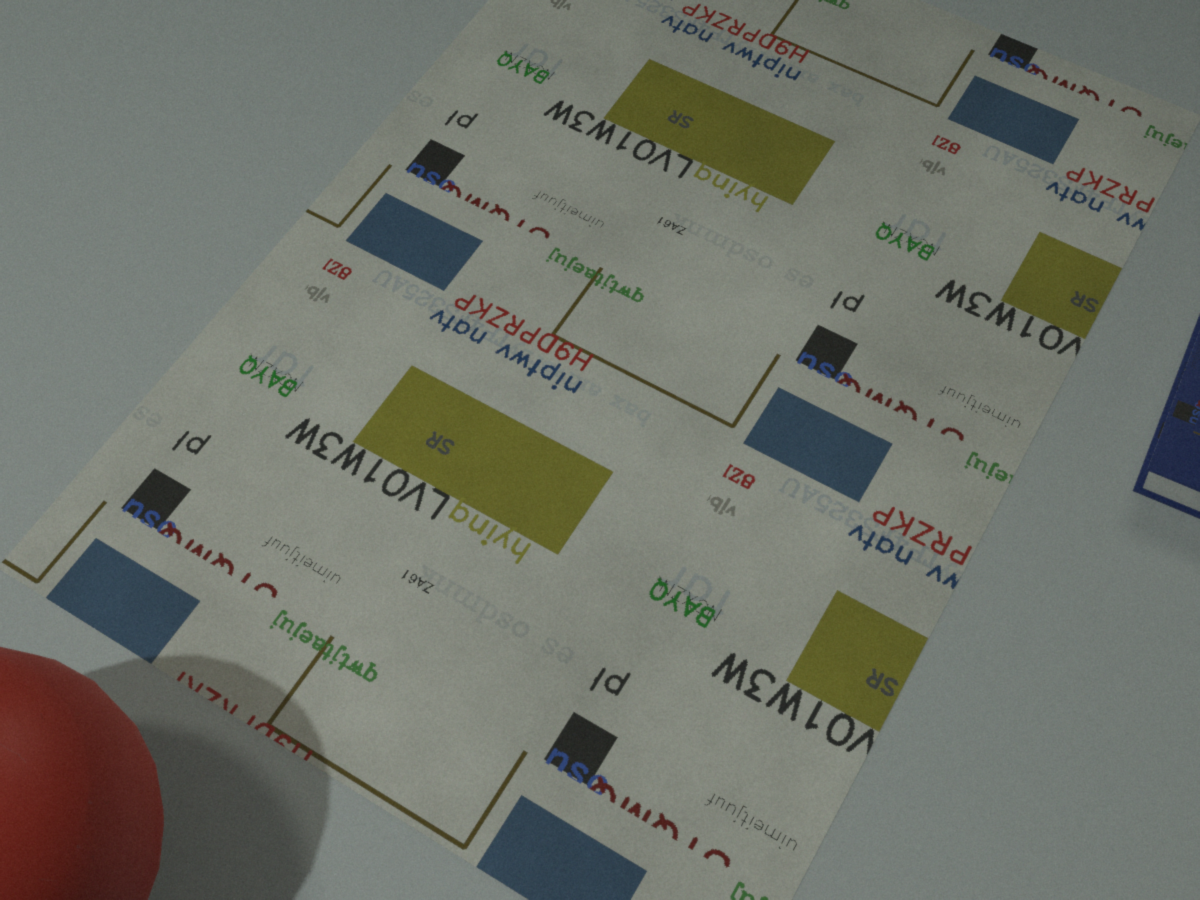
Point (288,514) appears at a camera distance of 0.37 m.
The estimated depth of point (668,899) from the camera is 0.33 m.
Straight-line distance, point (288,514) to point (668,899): 0.14 m.
